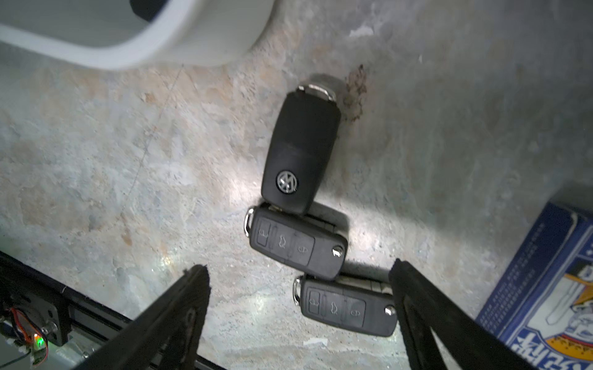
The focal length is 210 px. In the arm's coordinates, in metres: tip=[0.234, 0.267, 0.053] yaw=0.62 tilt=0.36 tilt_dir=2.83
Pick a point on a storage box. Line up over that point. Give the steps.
Storage box: pixel (536, 312)
Spot straight below the gripper: (312, 260)
Error right in the image ≈ 0.115 m
Error up in the image ≈ -0.012 m
Image right, in the arm's axes = (cos(yaw), sin(yaw)) = (cos(0.62), sin(0.62)) = (0.814, 0.581)
Image up, in the arm's axes = (-sin(yaw), cos(yaw)) = (-0.581, 0.814)
Move = error right × image right + error up × image up = 0.115 × (0.814, 0.581) + (-0.012) × (-0.581, 0.814) = (0.101, 0.057) m
New position = tip + move = (0.234, 0.267) + (0.101, 0.057) = (0.335, 0.324) m
Length of the move = √(0.101² + 0.057²) = 0.116 m
Lined up before the move (within 0.02 m)? 0.116 ≥ 0.02, so no
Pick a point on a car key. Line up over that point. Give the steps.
Car key: pixel (305, 130)
Spot straight below the gripper: (312, 260)
Error right in the image ≈ -0.005 m
Error up in the image ≈ 0.074 m
Image right, in the arm's axes = (cos(yaw), sin(yaw)) = (cos(0.62), sin(0.62)) = (0.814, 0.581)
Image up, in the arm's axes = (-sin(yaw), cos(yaw)) = (-0.581, 0.814)
Move = error right × image right + error up × image up = -0.005 × (0.814, 0.581) + 0.074 × (-0.581, 0.814) = (-0.047, 0.057) m
New position = tip + move = (0.234, 0.267) + (-0.047, 0.057) = (0.187, 0.324) m
Length of the move = √((-0.047)² + 0.057²) = 0.074 m
Lined up before the move (within 0.02 m)? 0.074 ≥ 0.02, so no
